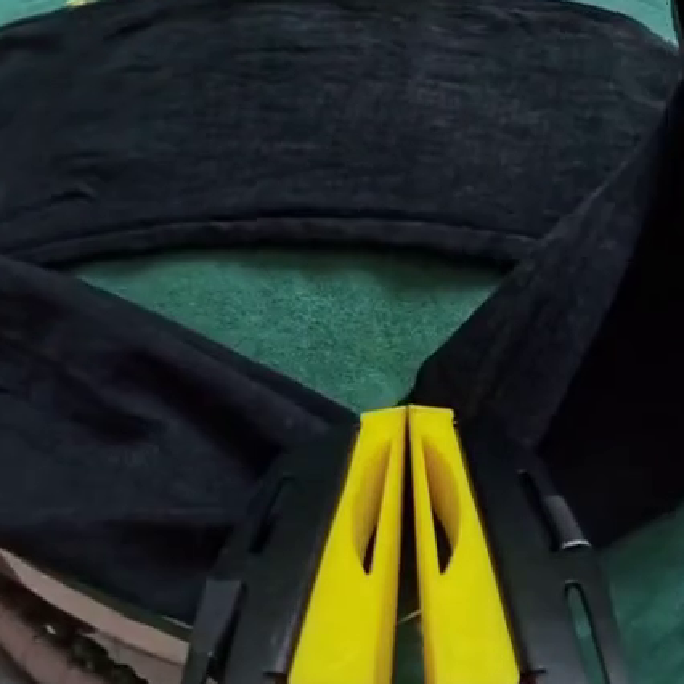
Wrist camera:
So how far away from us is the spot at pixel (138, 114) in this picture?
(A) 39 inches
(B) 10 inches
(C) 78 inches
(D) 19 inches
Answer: (B)
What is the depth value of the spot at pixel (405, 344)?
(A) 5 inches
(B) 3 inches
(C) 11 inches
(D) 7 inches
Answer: (D)
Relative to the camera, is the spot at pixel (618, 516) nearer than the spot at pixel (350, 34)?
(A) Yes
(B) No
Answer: (A)
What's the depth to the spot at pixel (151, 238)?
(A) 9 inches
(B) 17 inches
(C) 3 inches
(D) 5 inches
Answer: (A)
